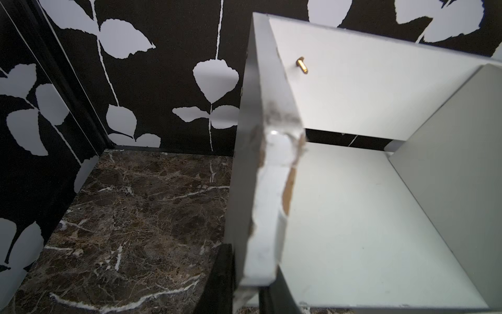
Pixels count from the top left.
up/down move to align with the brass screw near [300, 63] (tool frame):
8.4 centimetres up
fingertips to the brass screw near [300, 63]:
13.2 centimetres
